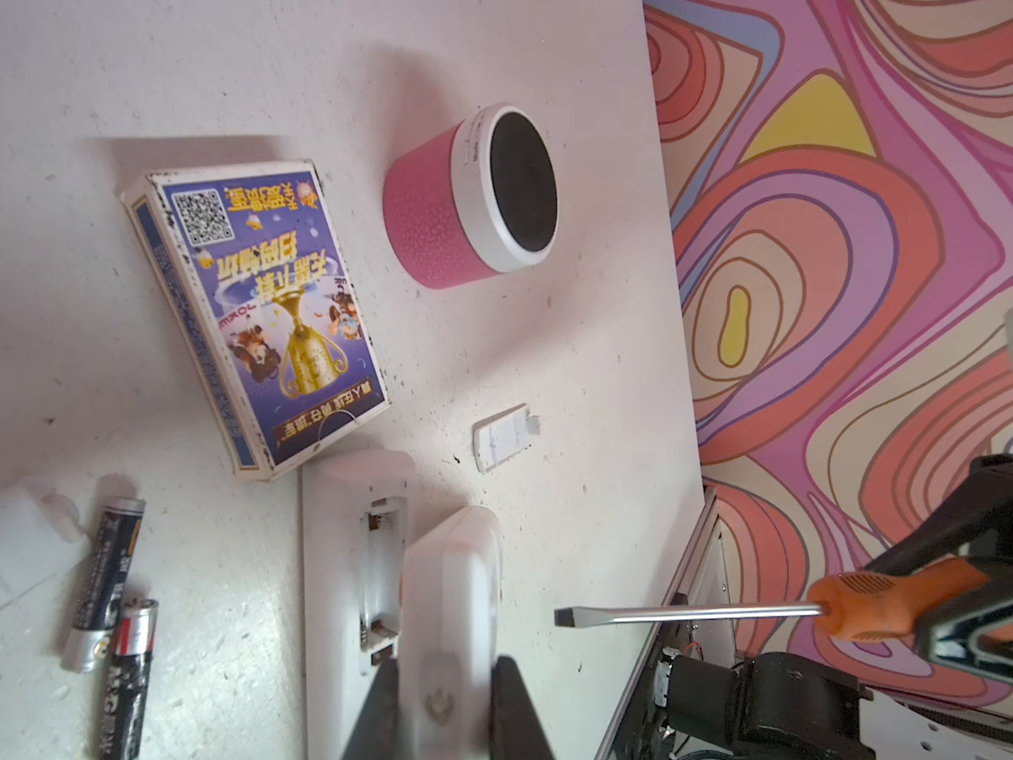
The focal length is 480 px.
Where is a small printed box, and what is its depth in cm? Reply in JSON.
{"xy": [234, 226], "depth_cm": 14.7}
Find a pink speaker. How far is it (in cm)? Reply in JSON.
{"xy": [471, 212], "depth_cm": 19.0}
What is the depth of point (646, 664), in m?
0.444
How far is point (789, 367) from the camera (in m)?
0.575
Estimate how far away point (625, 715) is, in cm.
40.8
